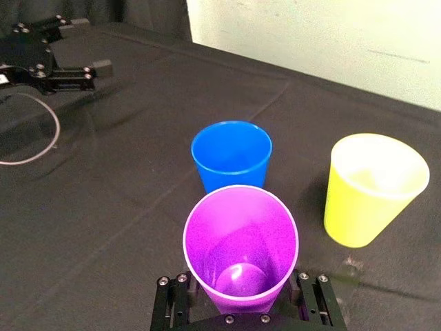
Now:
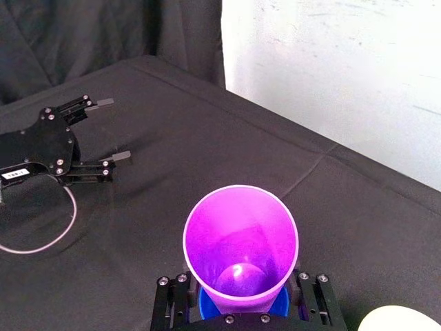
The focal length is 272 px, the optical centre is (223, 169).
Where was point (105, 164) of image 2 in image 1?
[86, 70]
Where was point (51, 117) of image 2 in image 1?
[25, 30]
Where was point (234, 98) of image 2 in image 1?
[201, 47]
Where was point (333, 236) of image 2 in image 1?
[303, 135]
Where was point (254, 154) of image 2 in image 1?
[226, 85]
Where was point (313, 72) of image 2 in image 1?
[275, 31]
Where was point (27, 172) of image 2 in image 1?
[6, 80]
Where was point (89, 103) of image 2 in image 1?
[63, 21]
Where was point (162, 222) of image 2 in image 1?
[144, 141]
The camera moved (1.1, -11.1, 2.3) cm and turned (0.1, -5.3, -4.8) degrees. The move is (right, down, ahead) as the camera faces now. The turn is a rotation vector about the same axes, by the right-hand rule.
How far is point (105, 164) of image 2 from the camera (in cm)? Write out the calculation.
Match in image 1: (86, 70)
Lens distortion: small
With the camera's turn undone = (86, 70) rotated by (-0.1, 5.3, 4.8) degrees = (125, 65)
Parallax in y = 65 - 164 = -99 px
Pixels from centre = 65 - 169 = -104 px
Depth = (focal length * move down - pixels from centre * move ahead) / parallax = (272 * (-11.1) - (-104) * 2.3) / (-99) = (-3019.2 - (-239.2)) / (-99) = -2780 / (-99) = 28.1 cm
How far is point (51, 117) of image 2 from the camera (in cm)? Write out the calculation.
Match in image 1: (25, 30)
Lens distortion: small
With the camera's turn undone = (25, 30) rotated by (-0.1, 5.3, 4.8) degrees = (73, 24)
Parallax in y = 24 - 117 = -93 px
Pixels from centre = 24 - 169 = -145 px
Depth = (focal length * move down - pixels from centre * move ahead) / parallax = (272 * (-11.1) - (-145) * 2.3) / (-93) = (-3019.2 - (-333.5)) / (-93) = -2685.7 / (-93) = 28.9 cm
